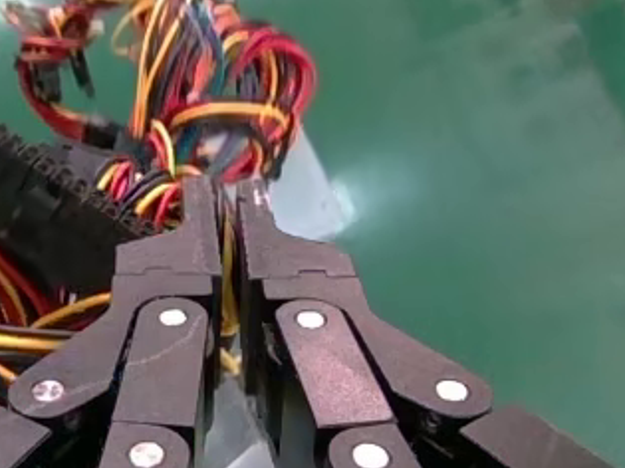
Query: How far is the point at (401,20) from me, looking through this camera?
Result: Estimated at 127.3 in.
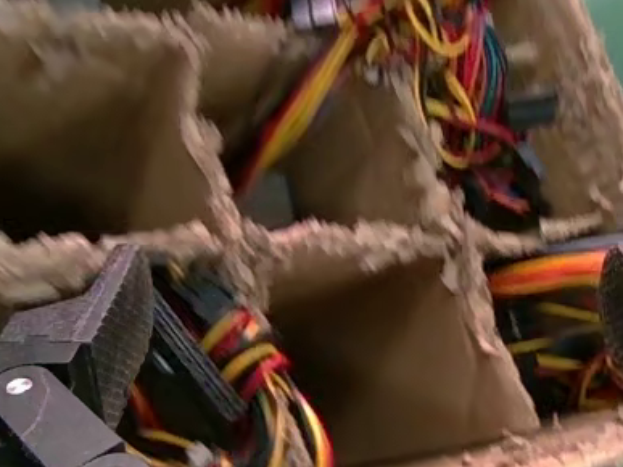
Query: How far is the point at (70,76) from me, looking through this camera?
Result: Estimated at 9.6 in.
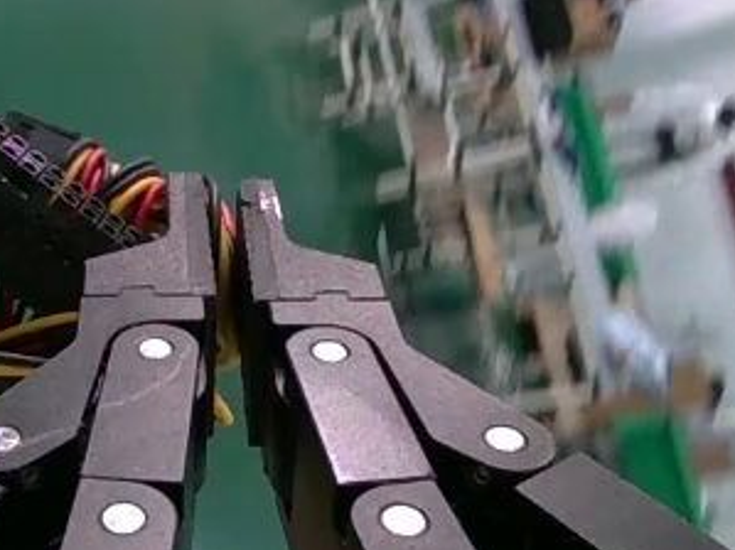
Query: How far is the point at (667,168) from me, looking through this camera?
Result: Estimated at 262.9 in.
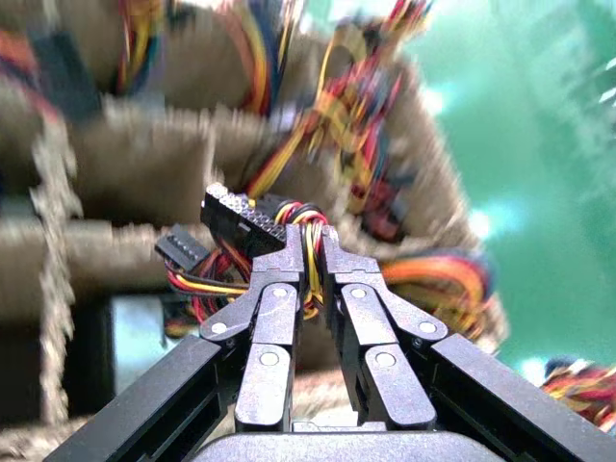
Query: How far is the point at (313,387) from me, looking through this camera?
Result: Estimated at 8.8 in.
